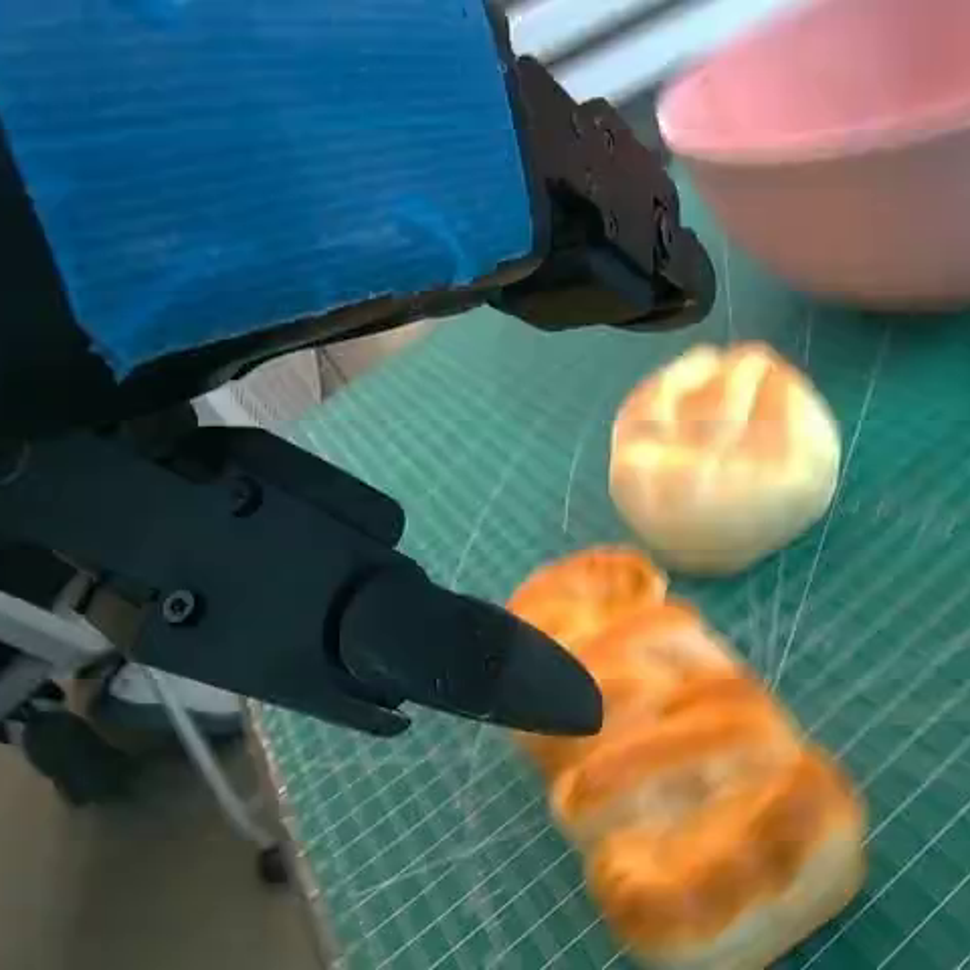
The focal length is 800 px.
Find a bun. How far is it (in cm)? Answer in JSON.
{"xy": [726, 455], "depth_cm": 24.6}
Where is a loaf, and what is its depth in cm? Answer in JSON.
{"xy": [686, 791], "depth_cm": 16.5}
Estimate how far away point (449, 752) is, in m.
0.248
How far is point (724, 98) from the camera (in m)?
0.347
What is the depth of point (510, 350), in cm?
43.3
